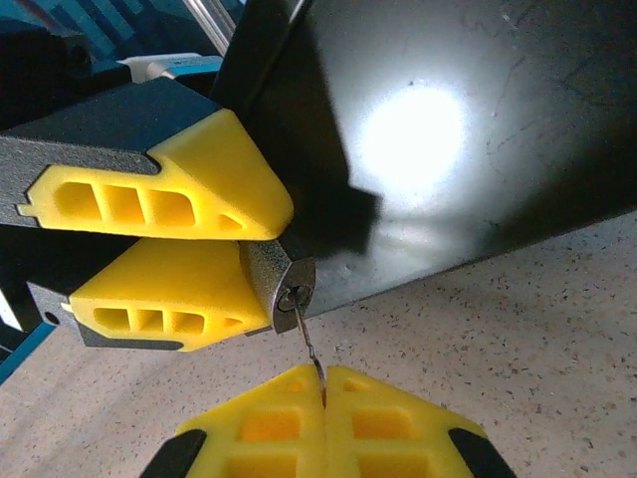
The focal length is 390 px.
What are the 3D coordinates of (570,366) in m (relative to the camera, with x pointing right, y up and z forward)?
(0.122, -0.060, 0.187)

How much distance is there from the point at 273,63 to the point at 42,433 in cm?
46.0

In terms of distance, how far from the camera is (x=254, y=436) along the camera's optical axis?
2.87 inches

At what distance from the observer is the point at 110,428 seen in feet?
1.110

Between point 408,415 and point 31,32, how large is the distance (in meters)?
0.136

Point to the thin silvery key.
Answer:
(307, 339)

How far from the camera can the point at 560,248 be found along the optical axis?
0.231 m

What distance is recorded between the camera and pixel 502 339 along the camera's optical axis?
214 mm

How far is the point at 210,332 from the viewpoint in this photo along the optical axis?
4.95 inches

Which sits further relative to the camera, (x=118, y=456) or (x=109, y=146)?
(x=118, y=456)

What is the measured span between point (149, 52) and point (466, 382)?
0.720m

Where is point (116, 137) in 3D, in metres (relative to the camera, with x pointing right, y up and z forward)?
(-0.049, 0.025, 0.093)

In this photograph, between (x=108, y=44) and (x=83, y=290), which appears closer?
(x=83, y=290)

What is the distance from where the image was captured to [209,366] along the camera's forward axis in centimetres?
32.5

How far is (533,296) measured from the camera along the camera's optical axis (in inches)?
8.66

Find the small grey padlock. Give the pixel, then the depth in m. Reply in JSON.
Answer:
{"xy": [285, 283], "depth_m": 0.105}

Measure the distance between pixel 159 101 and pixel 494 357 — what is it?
0.200 meters

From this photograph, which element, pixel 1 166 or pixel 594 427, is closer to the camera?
pixel 1 166

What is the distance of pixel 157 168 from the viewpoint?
0.092 m
